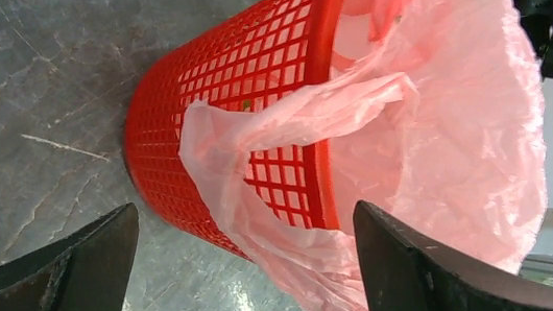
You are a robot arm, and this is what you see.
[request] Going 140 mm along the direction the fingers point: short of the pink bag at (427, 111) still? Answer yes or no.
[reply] no
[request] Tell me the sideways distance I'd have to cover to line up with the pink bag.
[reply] 85 mm right
